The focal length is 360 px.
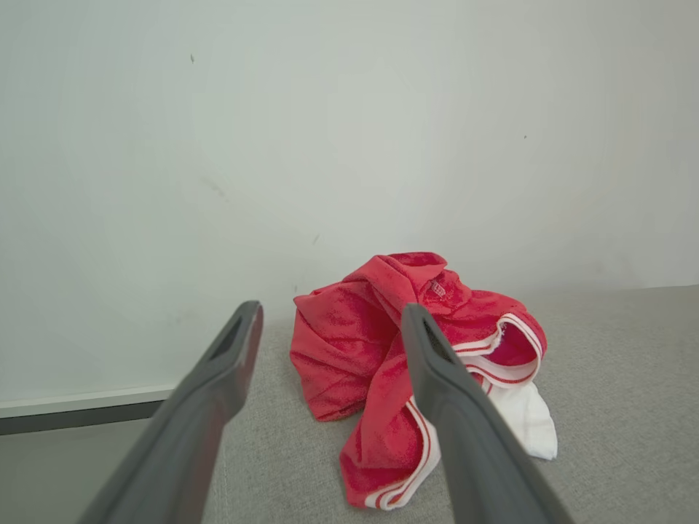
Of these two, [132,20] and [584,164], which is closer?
[132,20]

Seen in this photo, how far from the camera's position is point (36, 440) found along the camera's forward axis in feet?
1.784

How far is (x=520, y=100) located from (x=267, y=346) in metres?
0.583

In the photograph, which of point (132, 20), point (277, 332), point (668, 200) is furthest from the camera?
point (668, 200)

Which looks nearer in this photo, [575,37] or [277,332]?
[277,332]

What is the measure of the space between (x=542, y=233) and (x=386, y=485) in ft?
2.327

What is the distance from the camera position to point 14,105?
40.9 centimetres

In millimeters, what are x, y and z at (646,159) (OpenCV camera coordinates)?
(623, -215, 763)

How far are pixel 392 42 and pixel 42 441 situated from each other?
0.847 metres

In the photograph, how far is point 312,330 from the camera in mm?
254

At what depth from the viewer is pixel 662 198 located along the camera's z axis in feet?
2.714

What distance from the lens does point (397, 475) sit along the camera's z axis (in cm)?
18.4

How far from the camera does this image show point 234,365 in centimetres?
7.8

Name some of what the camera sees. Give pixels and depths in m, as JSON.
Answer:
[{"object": "seat", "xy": [658, 407], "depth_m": 0.263}]

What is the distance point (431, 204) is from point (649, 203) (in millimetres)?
565

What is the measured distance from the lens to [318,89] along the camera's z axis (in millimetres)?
518

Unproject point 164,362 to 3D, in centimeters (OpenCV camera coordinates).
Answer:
(-32.8, 17.7, 60.1)

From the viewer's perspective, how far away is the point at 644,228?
85.2 cm
